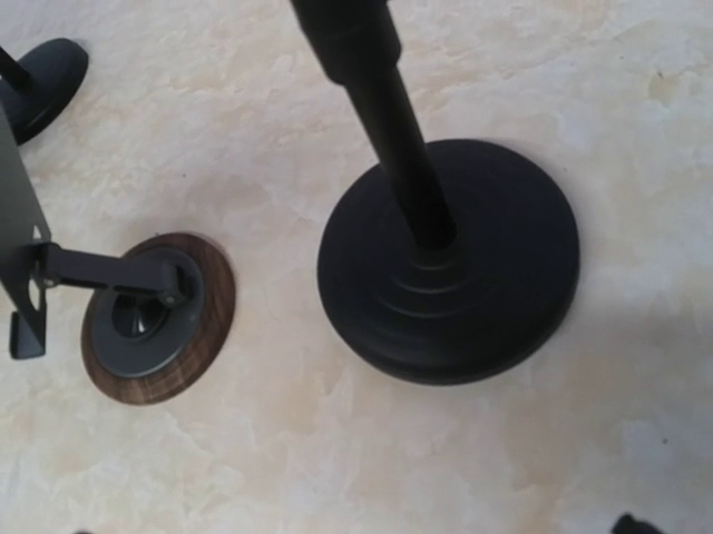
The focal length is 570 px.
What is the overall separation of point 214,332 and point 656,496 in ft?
0.646

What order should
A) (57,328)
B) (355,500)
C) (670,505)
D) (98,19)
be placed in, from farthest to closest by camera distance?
(98,19) → (57,328) → (355,500) → (670,505)

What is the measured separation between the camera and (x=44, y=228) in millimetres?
247

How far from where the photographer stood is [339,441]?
0.224 m

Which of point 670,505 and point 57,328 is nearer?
point 670,505

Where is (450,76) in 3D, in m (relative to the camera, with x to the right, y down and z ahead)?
(0.053, -0.102, 0.292)

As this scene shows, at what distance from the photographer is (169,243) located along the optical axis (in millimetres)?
294

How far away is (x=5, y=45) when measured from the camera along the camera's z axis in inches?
20.69

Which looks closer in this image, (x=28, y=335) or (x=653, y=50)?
(x=28, y=335)

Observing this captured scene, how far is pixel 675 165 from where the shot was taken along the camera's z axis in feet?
0.745

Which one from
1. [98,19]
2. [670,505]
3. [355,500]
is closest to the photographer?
[670,505]

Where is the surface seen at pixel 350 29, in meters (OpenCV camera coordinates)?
(0.000, -0.056, 0.127)

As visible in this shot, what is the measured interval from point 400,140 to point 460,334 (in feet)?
0.266

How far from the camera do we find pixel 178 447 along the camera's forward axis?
0.246 meters

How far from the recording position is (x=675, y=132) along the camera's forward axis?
0.234m

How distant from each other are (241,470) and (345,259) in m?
0.100

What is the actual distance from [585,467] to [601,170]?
0.128 metres

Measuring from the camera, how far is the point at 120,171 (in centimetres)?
34.9

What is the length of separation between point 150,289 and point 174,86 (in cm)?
18.4

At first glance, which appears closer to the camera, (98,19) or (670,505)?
(670,505)

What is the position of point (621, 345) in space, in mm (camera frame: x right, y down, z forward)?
(103, 29, 203)

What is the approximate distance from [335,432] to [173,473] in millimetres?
80

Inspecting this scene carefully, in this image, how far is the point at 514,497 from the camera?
7.58 inches
